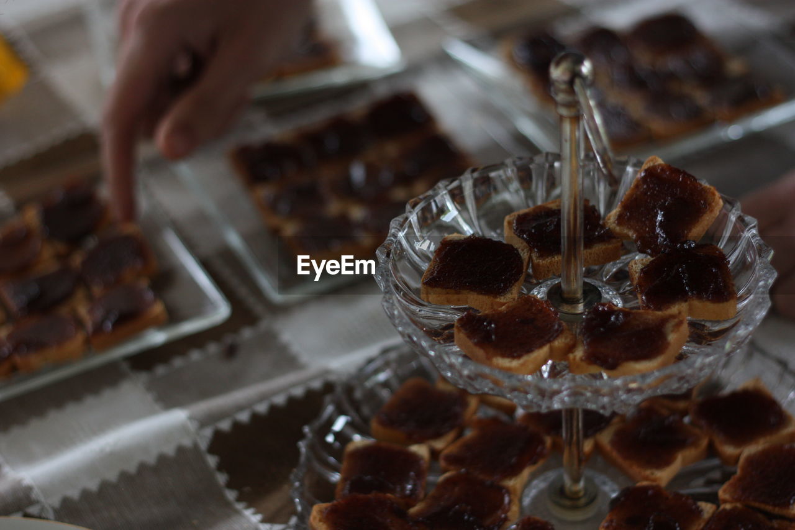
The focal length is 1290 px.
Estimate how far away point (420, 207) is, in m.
0.624
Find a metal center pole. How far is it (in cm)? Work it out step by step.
Location: (571, 260)
Opposite edges: (568, 53), (575, 517)
Size in the image = sqrt((575 - 568)**2 + (517 - 53)**2) = 464 px
Actual size ~ 20.1 cm
Depth = focal length * actual size / size in the image = 1290 * 20.1 / 464 = 55.9 cm
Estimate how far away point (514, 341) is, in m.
0.547
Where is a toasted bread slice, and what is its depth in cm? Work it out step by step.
Location: (627, 340)
Opposite edges: (568, 356), (687, 331)
Size in the image = sqrt((687 - 568)**2 + (356 - 331)**2) = 122 px
Actual size ~ 5.1 cm
Depth = focal length * actual size / size in the image = 1290 * 5.1 / 122 = 53.9 cm
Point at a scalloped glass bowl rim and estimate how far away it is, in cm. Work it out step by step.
Location: (567, 382)
Opposite edges: (386, 296), (751, 331)
Size in the image = sqrt((751 - 386)**2 + (331 - 296)**2) = 367 px
Actual size ~ 15.5 cm
Depth = focal length * actual size / size in the image = 1290 * 15.5 / 367 = 54.5 cm
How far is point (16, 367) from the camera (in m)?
0.814
